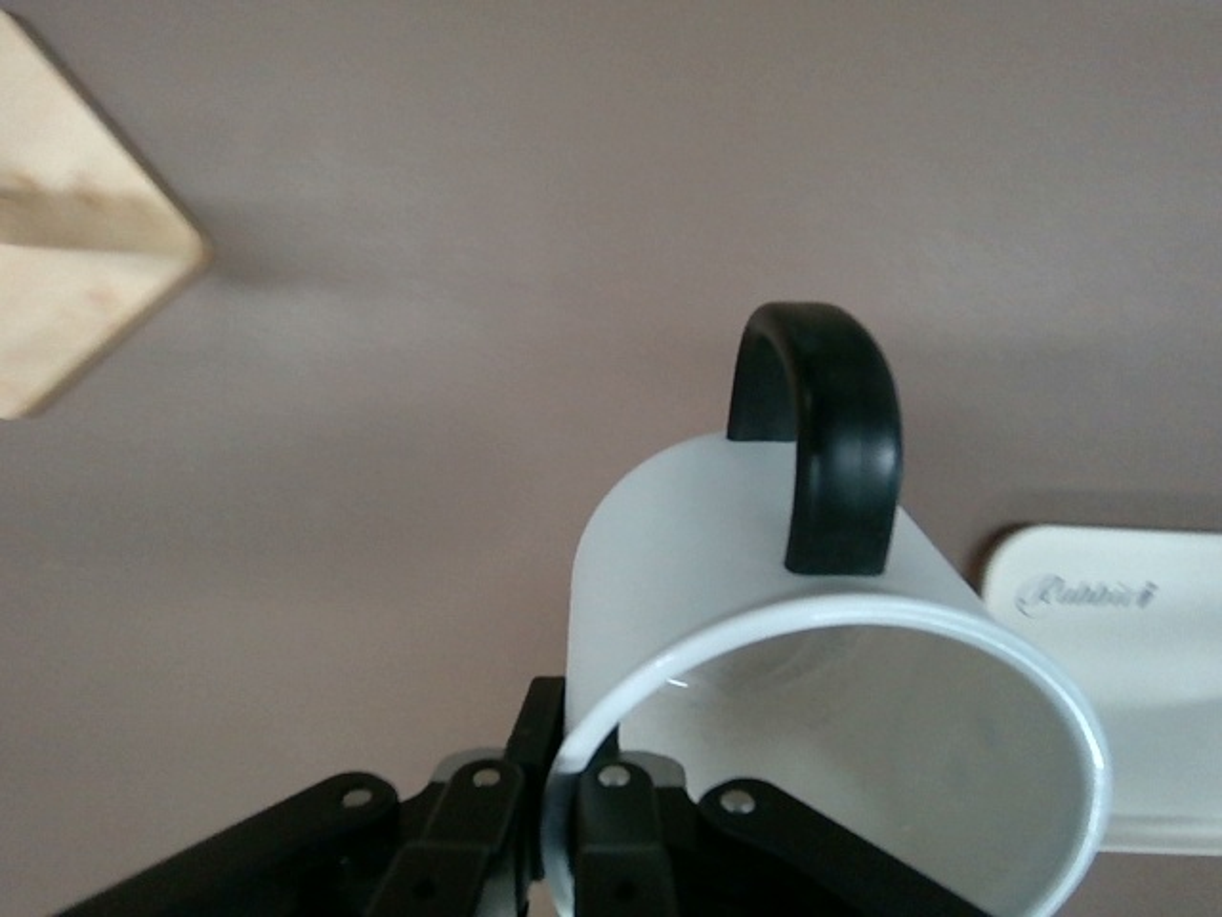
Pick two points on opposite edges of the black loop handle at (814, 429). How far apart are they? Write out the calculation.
Physical span ≈ 4.5 cm
Edges: (814, 304), (814, 574)
Apparent span = 574 - 304 = 270 px
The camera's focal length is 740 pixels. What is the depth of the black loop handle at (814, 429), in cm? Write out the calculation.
Distance = focal length × physical span / apparent span = 740 × 4.5 / 270 = 12.3 cm
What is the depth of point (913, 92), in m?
0.402
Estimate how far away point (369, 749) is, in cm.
47.1
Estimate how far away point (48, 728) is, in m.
0.462
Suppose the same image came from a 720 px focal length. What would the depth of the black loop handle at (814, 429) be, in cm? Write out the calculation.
Distance = focal length × physical span / apparent span = 720 × 4.5 / 270 = 12.0 cm
